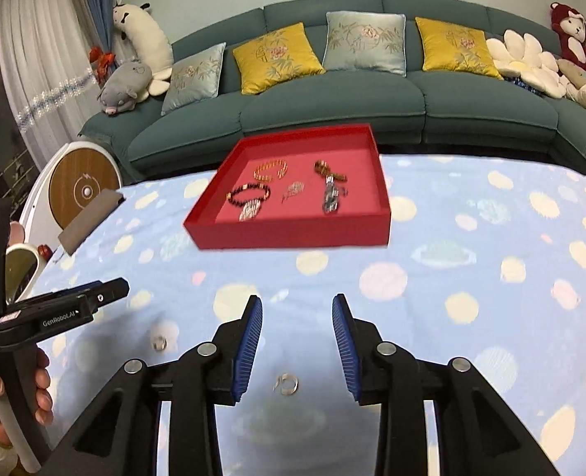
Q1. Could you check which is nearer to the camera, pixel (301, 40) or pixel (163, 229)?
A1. Pixel (163, 229), it seems.

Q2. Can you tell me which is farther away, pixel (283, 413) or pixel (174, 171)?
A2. Farther: pixel (174, 171)

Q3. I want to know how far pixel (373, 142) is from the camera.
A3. It's 13.4 inches away.

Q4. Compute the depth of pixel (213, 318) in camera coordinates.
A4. 9.6 inches or so.

